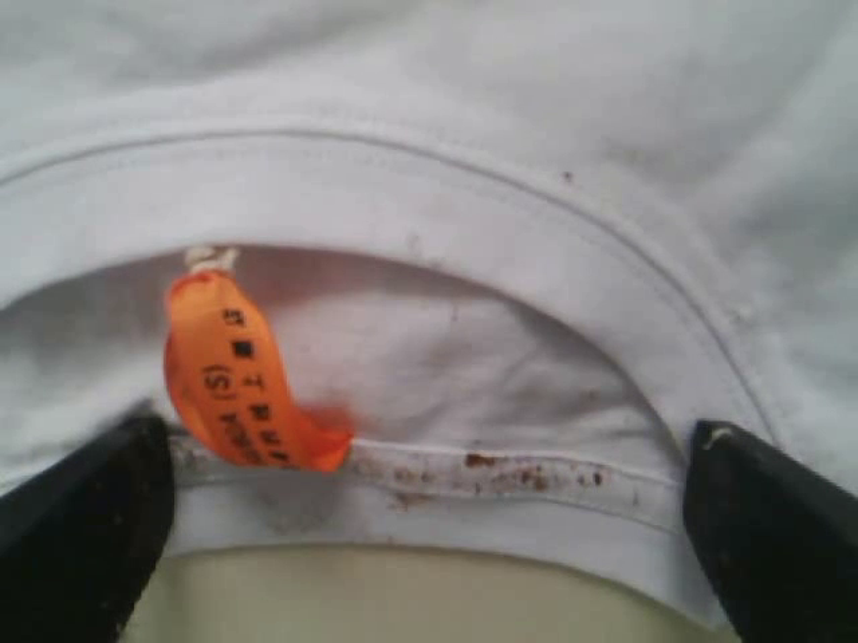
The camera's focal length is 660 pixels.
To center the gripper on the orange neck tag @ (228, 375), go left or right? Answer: left
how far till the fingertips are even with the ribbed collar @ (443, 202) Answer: 0.5cm
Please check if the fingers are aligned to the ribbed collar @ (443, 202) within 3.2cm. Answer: nope
